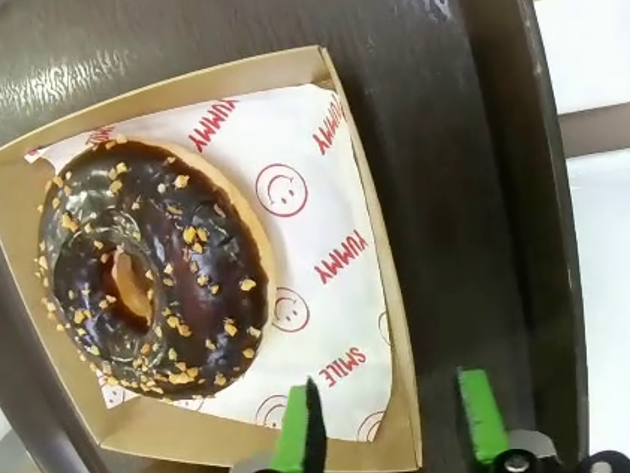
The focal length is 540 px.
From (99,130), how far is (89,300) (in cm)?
5.4

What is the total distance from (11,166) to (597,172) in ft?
1.063

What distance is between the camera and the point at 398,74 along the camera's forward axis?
0.491ft

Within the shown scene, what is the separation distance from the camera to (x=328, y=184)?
0.147 m

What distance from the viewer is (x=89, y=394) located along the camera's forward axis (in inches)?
8.03

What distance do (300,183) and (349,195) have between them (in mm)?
14

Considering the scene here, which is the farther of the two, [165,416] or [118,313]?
[165,416]

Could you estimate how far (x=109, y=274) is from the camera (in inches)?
6.49

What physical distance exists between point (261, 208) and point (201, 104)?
3.5 centimetres

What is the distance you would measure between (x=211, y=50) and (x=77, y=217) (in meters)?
0.067

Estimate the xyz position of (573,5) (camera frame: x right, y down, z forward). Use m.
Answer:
(0.160, -0.147, 0.292)

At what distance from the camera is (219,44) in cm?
16.1

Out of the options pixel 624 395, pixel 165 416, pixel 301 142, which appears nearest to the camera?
pixel 301 142

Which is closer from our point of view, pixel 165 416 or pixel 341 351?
pixel 341 351

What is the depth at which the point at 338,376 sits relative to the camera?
0.167 m

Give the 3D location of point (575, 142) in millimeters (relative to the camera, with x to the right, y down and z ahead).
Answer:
(175, -64, 334)

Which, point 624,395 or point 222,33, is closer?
point 222,33

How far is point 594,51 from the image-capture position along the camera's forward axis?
294mm

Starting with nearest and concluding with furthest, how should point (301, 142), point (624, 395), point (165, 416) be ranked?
point (301, 142), point (165, 416), point (624, 395)

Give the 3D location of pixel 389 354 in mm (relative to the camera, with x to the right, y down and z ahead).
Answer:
(22, 35, 159)

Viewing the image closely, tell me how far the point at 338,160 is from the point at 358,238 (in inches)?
0.88

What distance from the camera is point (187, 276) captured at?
0.146m

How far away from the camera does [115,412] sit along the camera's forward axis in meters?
0.208
